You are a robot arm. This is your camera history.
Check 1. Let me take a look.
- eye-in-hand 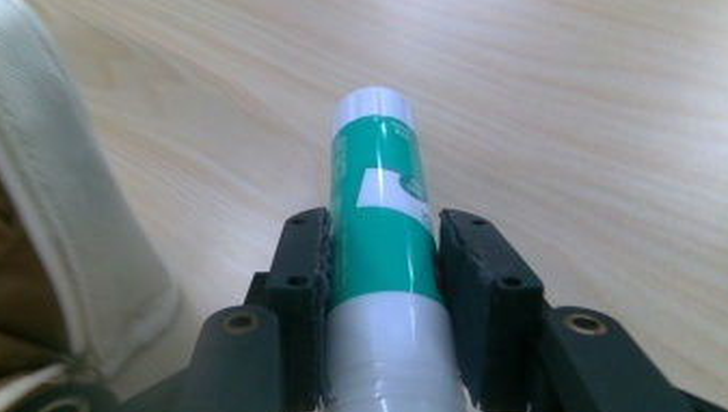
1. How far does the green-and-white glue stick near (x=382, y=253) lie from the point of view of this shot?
3.6 inches.
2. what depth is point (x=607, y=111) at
7.9 inches.
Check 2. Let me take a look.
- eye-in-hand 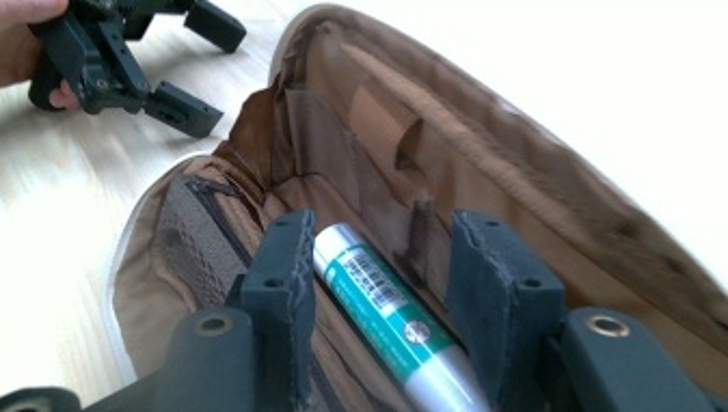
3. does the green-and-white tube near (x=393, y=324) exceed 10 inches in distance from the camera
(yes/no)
No.
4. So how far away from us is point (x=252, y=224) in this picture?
7.2 inches.
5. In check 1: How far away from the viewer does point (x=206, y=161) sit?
7.7 inches.
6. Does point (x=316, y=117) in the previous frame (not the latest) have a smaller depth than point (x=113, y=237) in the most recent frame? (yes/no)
Yes.
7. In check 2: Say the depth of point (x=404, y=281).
7.1 inches.
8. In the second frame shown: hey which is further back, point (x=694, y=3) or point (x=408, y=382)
Point (x=694, y=3).
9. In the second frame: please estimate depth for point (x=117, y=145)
11.6 inches.
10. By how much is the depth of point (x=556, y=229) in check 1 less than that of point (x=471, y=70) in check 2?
5.7 inches.
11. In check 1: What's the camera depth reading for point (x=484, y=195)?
7.0 inches.
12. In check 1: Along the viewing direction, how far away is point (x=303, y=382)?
3.0 inches.
